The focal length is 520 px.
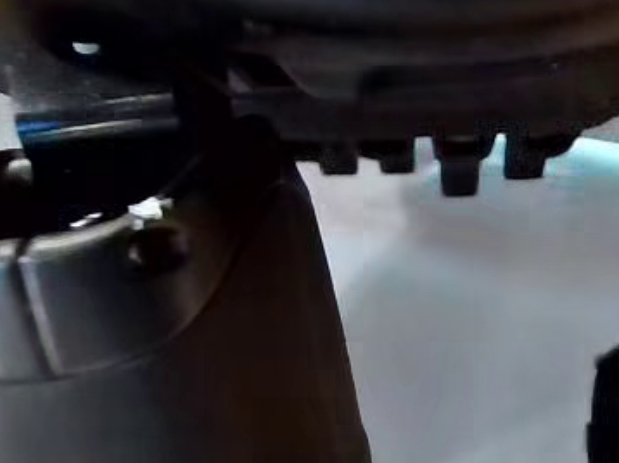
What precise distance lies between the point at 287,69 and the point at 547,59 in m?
0.032

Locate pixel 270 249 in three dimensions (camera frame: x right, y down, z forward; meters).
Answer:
(-0.005, 0.002, 0.064)

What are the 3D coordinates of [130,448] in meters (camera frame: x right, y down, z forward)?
(-0.019, 0.023, 0.059)

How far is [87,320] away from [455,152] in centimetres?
7.6

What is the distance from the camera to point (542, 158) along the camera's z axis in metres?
0.103

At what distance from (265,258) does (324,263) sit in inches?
0.66

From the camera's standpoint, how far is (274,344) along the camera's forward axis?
0.210ft

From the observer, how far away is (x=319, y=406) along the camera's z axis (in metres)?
0.073

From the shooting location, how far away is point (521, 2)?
0.053m

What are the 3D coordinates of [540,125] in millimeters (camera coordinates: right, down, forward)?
(37, -17, 80)

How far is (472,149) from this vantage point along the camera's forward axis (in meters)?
0.101

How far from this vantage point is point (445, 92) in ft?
0.230

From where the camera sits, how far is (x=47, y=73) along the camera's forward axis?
6.9 centimetres

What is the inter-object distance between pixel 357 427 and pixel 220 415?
0.108 ft

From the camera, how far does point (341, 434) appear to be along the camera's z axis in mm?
79

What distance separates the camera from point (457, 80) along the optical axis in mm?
67
